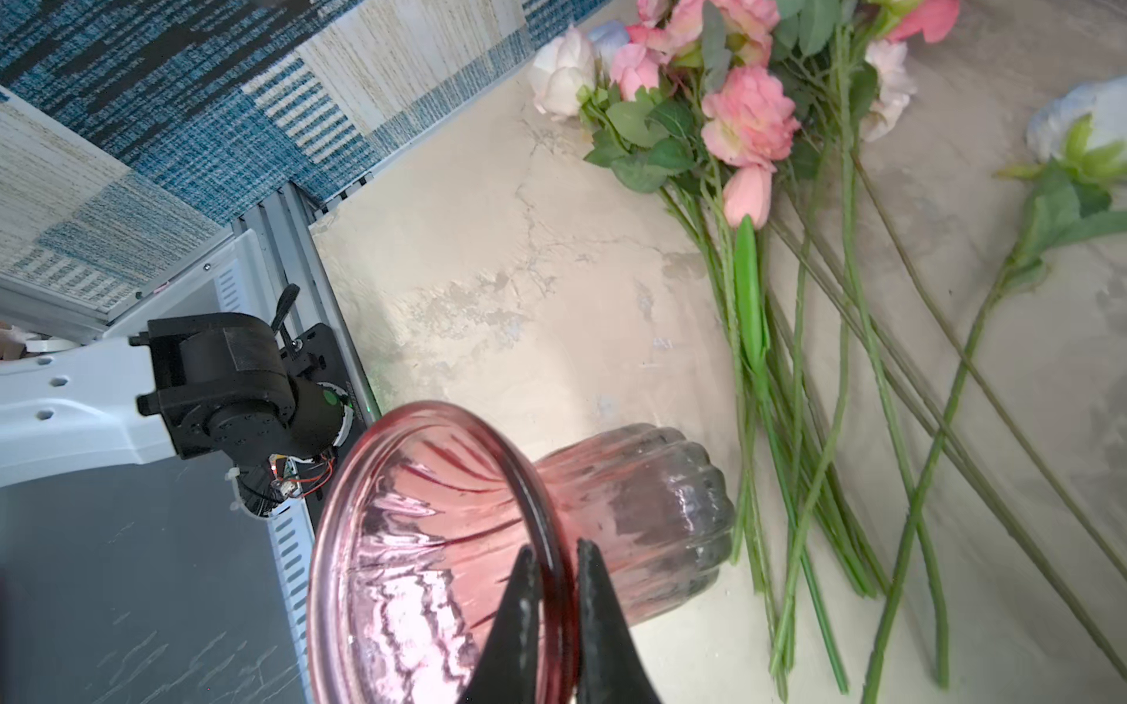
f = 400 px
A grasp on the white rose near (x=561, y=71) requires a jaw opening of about 5 centimetres.
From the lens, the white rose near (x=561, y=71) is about 35 centimetres away.
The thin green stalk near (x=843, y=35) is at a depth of 27 centimetres.
